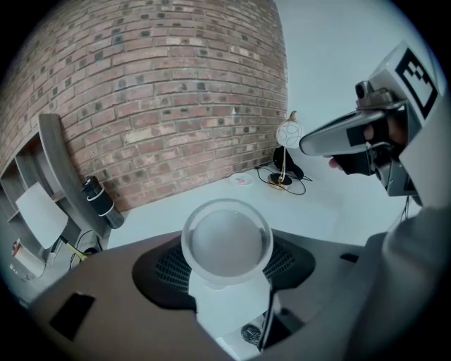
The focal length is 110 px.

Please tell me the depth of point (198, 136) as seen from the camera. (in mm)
490 millimetres
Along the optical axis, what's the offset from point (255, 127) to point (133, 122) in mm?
-310 millimetres
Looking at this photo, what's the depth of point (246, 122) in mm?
587 millimetres
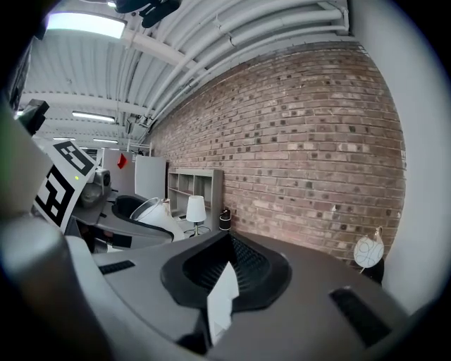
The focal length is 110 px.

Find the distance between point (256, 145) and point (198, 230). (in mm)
914 millimetres
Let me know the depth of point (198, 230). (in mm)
959 millimetres
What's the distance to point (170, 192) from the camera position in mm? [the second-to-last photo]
541 millimetres
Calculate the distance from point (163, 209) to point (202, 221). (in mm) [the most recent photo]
1061 millimetres
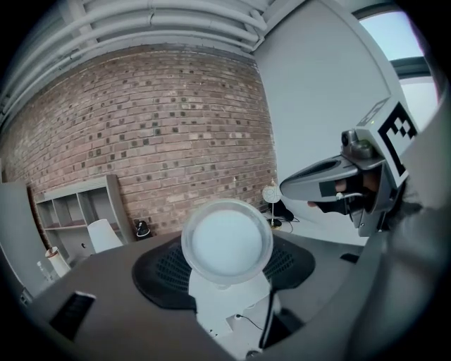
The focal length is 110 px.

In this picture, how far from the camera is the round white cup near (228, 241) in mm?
68 millimetres
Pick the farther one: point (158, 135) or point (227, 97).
Point (227, 97)
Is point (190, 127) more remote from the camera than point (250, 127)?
No
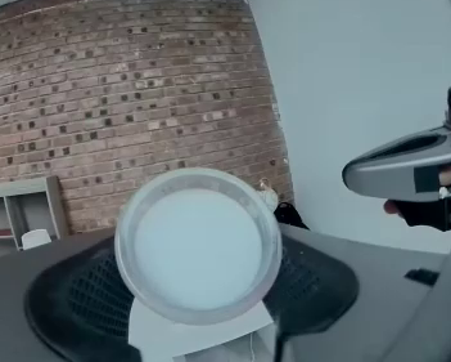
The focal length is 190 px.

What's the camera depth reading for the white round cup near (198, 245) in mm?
75 millimetres
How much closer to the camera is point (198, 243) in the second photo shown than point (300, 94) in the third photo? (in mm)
590 millimetres
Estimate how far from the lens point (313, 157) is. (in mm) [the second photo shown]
536 millimetres
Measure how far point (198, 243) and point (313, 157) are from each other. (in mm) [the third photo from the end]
724 millimetres
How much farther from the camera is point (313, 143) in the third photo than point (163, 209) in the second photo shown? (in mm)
581 millimetres
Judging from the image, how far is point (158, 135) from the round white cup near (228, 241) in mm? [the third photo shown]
774 millimetres
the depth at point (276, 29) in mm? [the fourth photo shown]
981 millimetres
